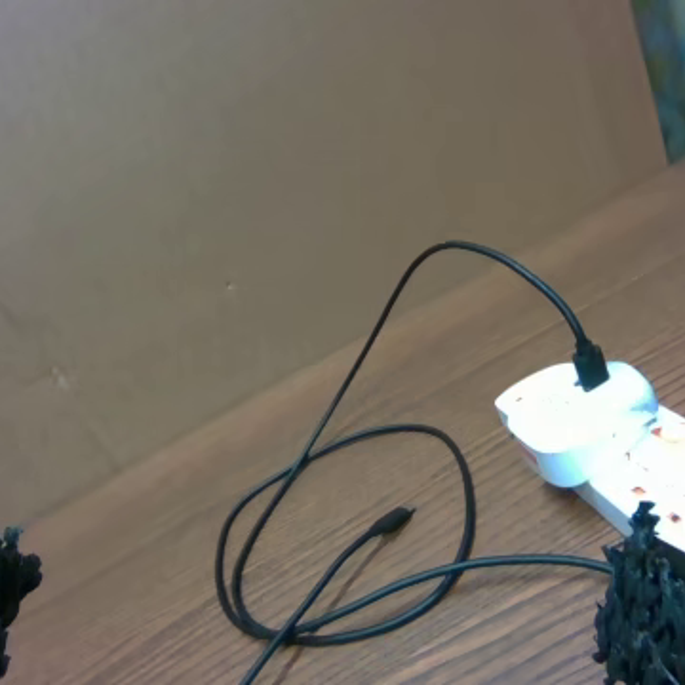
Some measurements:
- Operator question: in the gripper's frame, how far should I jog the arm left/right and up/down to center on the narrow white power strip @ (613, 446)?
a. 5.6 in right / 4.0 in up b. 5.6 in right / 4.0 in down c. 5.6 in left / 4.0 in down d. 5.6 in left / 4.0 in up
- b
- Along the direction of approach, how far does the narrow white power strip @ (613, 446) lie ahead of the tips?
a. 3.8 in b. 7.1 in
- b
